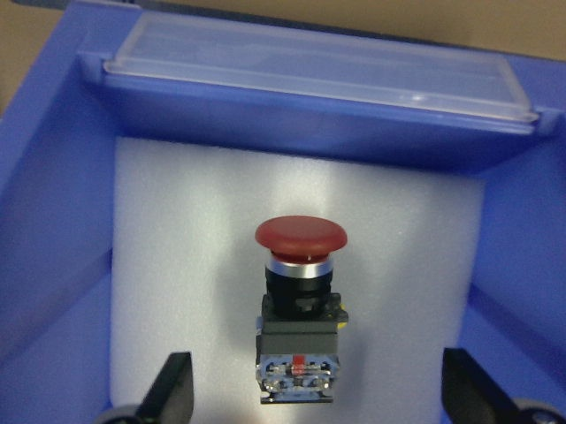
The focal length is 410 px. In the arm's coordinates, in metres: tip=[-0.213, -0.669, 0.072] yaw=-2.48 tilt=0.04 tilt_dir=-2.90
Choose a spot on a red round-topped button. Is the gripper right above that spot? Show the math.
Red round-topped button: at (297, 238)
Going straight down, the gripper lands at: (312, 346)
Error right in the image ~ -0.004 m
Error up in the image ~ 0.046 m
Image right, in the arm's axes = (cos(yaw), sin(yaw)) = (cos(-2.48), sin(-2.48)) = (-0.789, -0.614)
Image up, in the arm's axes = (-sin(yaw), cos(yaw)) = (0.614, -0.789)
Move = error right * image right + error up * image up = -0.004 * (-0.789, -0.614) + 0.046 * (0.614, -0.789) = (0.031, -0.034) m
Goal = tip + move = (-0.213, -0.669) + (0.031, -0.034) = (-0.182, -0.703) m
Distance to move = sqrt(0.031**2 + (-0.034)**2) = 0.046 m
Lined up (within 0.02 m)? 0.046 >= 0.02, so no
